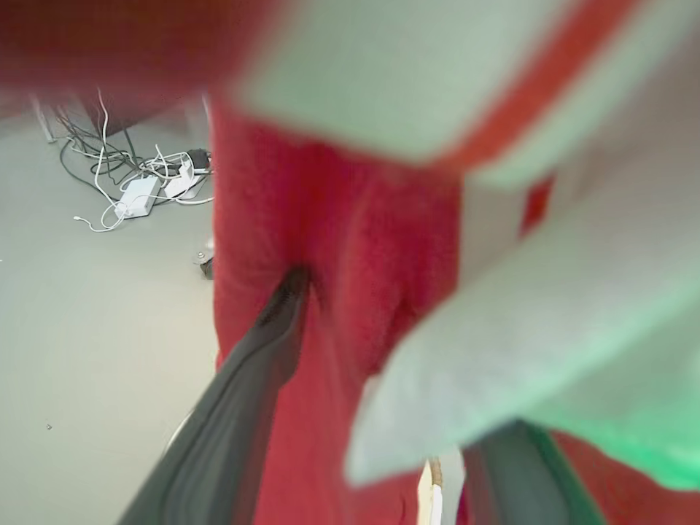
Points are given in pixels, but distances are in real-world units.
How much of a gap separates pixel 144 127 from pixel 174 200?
0.814m

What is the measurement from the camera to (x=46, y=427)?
628 millimetres

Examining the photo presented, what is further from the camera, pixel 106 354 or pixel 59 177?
pixel 59 177

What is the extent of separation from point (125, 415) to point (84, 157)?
50.27 inches

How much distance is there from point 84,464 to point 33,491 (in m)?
0.080

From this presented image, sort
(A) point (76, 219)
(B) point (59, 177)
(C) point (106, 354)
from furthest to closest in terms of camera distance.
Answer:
(B) point (59, 177)
(A) point (76, 219)
(C) point (106, 354)

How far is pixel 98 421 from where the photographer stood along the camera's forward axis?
2.062 feet

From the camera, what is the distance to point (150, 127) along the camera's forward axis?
1.701 meters

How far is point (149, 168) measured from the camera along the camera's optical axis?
1.302m

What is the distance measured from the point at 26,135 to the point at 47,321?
148.8 cm

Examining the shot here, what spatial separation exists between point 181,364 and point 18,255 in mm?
728

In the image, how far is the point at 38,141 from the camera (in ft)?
5.450

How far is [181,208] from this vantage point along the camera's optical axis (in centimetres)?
113.3

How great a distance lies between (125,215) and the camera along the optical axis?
1.103 meters

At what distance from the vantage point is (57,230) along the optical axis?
109.5 centimetres

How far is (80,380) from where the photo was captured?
69.6cm

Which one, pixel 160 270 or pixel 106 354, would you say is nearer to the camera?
pixel 106 354

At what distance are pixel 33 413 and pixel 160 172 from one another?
2.823ft

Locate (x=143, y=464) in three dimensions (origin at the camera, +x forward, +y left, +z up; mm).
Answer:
(565, 326, -319)

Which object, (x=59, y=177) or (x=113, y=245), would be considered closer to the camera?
(x=113, y=245)

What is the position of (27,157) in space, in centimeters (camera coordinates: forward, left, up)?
(154.9, 140.1, 45.8)

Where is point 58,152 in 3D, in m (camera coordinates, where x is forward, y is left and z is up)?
(1.530, 1.243, 0.469)

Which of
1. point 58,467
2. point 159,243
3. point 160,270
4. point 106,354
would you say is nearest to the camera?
point 58,467
